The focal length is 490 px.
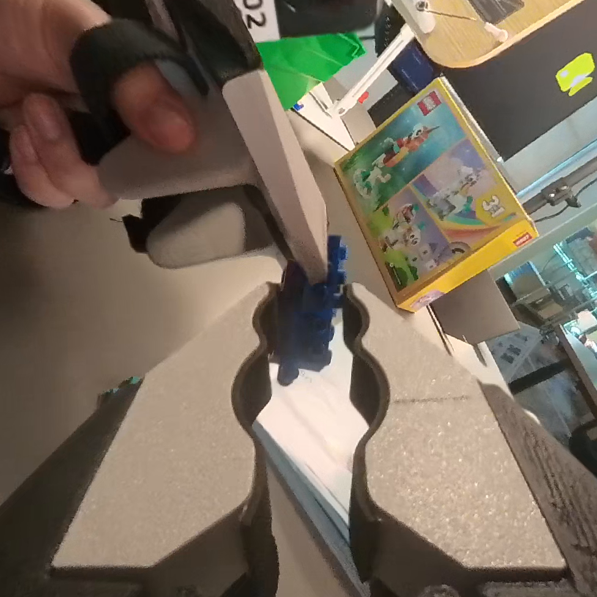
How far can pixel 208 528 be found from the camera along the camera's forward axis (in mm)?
67

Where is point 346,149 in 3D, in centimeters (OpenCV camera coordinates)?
(6.6, -19.3, 66.1)

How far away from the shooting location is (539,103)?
2.090 m

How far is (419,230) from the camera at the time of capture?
48.7cm

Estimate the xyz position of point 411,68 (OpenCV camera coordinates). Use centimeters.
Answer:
(38.9, -77.2, 172.0)

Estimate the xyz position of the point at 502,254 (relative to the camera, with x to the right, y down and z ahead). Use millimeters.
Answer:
(195, -41, 466)

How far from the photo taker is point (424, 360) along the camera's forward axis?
100 millimetres

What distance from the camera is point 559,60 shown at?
1.929 metres

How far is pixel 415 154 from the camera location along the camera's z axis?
0.510m

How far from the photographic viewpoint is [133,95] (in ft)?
0.502

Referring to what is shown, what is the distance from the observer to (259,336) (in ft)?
0.365

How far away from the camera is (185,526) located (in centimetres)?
6.7
